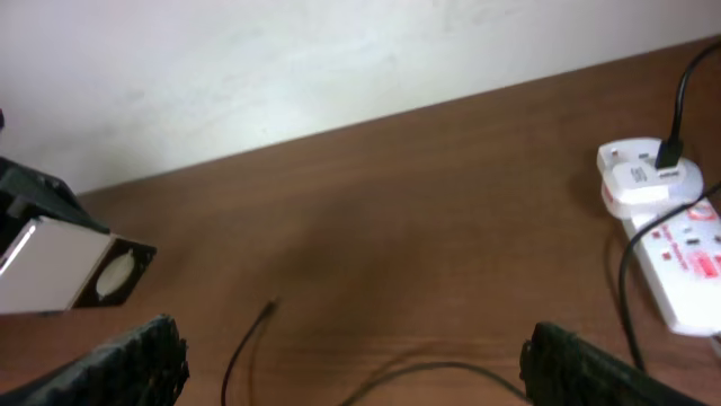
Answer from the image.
If we only count the gripper's forward direction, how far is the white adapter @ column 642, row 191 from the fingertips? Tell me briefly.
About 0.226 metres, forward only.
If we only count the gripper's forward direction, how far is the white power strip @ column 679, row 247 from the fingertips? Tell me briefly.
About 0.196 metres, forward only.
In image terms, is the white power strip @ column 679, row 247 left of the end effector?
no
how much left or right till im lined up with the white adapter @ column 642, row 191
Tell me briefly.
That's 0.251 metres right.
